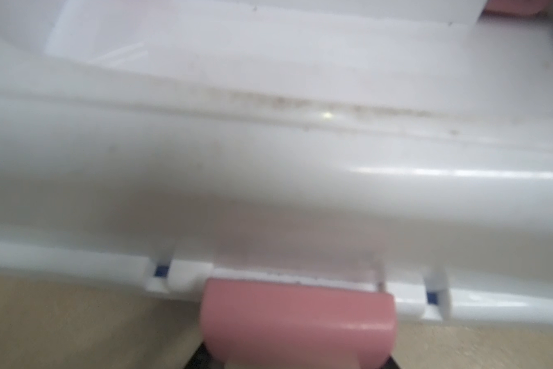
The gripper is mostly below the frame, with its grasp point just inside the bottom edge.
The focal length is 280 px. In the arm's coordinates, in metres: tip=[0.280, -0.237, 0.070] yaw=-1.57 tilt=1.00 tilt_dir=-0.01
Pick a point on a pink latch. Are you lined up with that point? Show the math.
Pink latch: at (297, 323)
Going straight down, the gripper lands at: (288, 354)
Error right in the picture ≈ 0.002 m
Error up in the picture ≈ 0.005 m
Picture right, in the arm's axes = (cos(yaw), sin(yaw)) = (cos(-1.57), sin(-1.57)) = (0.001, -1.000)
Picture up, in the arm's axes = (-sin(yaw), cos(yaw)) = (1.000, 0.001)
Move = error right * picture right + error up * picture up = 0.002 * (0.001, -1.000) + 0.005 * (1.000, 0.001) = (0.005, -0.002) m
New position = tip + move = (0.280, -0.237) + (0.005, -0.002) = (0.285, -0.239) m
Distance to move = sqrt(0.005^2 + (-0.002)^2) = 0.005 m
Lined up (within 0.02 m)? 0.005 < 0.02, so yes
